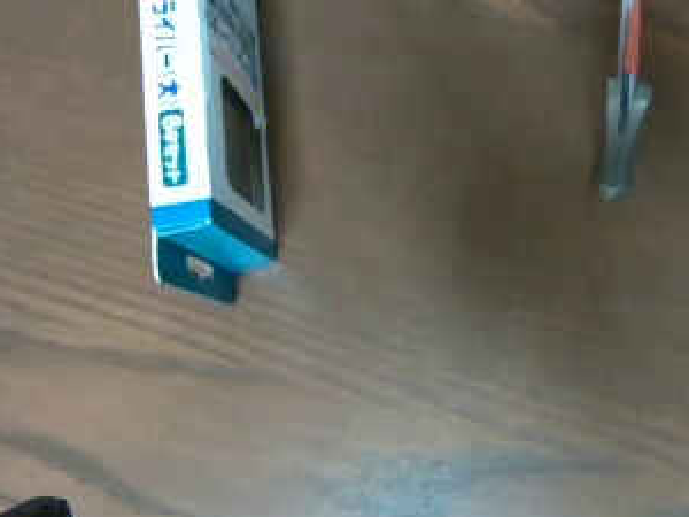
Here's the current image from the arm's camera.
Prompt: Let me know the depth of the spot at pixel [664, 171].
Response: 12.0 inches from the camera.

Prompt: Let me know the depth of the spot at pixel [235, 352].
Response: 13.0 inches from the camera.

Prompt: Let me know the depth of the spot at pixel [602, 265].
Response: 11.9 inches from the camera.

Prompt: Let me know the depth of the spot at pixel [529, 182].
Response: 12.5 inches from the camera.

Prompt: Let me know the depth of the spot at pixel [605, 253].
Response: 12.0 inches from the camera.

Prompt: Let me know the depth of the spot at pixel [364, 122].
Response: 13.3 inches from the camera.

